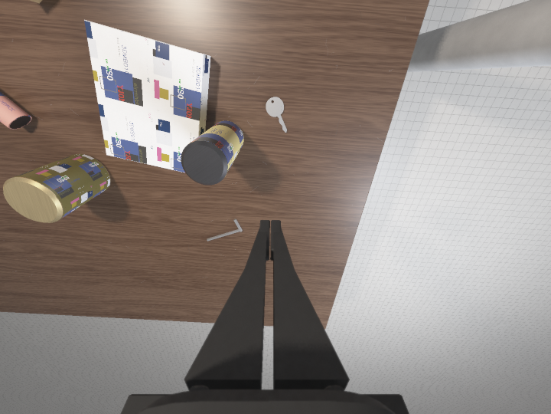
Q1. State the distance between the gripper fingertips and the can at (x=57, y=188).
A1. 34.3 centimeters.

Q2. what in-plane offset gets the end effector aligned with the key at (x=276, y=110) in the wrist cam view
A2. 0.7 centimeters right and 4.4 centimeters up.

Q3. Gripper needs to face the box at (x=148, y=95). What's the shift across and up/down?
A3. 17.0 centimeters left and 6.6 centimeters up.

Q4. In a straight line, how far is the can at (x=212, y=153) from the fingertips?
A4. 12.8 centimeters.

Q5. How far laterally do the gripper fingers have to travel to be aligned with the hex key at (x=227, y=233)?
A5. 9.5 centimeters left.

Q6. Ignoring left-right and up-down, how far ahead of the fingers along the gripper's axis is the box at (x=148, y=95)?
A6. 21.3 centimeters.

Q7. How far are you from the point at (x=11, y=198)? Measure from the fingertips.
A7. 39.1 centimeters.

